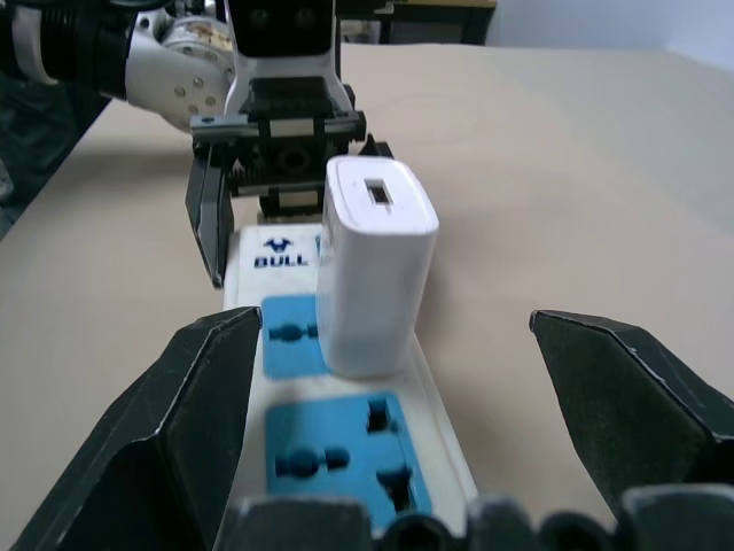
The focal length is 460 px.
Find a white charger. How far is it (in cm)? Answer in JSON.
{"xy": [381, 220], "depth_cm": 10.1}
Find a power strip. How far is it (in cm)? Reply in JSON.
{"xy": [304, 450], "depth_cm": 10.4}
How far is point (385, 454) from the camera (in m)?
0.105
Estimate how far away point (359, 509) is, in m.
0.054
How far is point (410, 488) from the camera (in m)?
0.100
